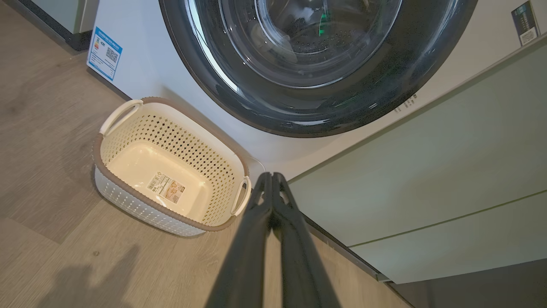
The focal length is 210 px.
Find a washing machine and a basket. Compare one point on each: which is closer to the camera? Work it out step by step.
Washing machine: at (301, 73), depth ≈ 42.3 cm
Basket: at (172, 174), depth ≈ 54.7 cm
Depths: 42.3 < 54.7
Answer: washing machine
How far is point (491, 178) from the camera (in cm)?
47.9
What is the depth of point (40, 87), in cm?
44.8
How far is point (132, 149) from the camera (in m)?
0.508
